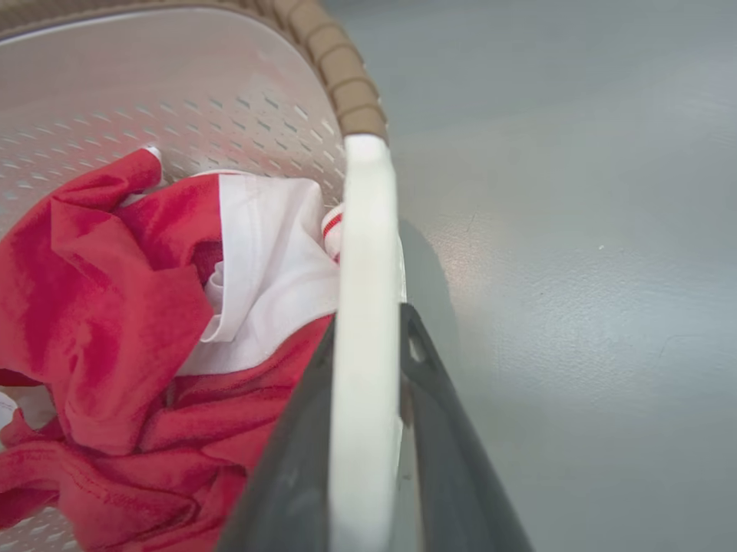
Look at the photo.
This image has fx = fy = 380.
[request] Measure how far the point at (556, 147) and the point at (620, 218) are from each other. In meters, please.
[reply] It's about 0.055 m.
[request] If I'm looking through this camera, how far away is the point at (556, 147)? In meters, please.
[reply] It's 0.221 m away.
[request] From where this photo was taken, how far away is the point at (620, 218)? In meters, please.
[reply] The depth is 0.204 m.
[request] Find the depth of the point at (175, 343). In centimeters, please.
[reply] The point at (175, 343) sits about 16.9 cm away.
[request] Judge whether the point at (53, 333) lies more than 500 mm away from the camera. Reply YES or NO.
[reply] NO.
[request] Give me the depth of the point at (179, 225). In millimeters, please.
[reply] The depth is 191 mm.
